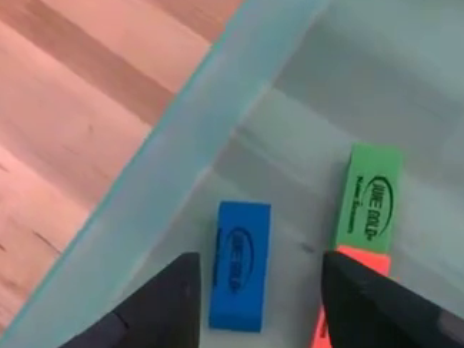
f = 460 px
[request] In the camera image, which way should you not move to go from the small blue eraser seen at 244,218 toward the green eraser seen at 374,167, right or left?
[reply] left
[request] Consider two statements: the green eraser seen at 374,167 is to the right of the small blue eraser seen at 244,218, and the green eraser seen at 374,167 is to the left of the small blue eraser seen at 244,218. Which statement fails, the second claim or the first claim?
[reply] the second claim
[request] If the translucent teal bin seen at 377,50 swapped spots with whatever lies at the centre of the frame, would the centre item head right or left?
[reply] right
